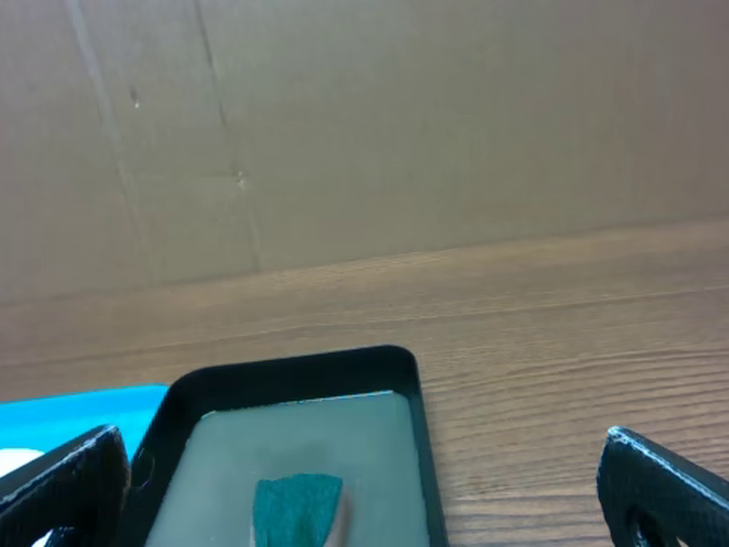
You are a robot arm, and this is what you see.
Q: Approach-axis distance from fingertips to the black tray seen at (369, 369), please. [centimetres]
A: 24.2 cm
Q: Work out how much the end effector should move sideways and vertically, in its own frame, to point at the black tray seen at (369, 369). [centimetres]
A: 0.6 cm to the right, 15.5 cm down
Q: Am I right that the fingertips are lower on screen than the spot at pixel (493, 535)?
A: no
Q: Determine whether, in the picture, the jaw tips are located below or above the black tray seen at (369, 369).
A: below
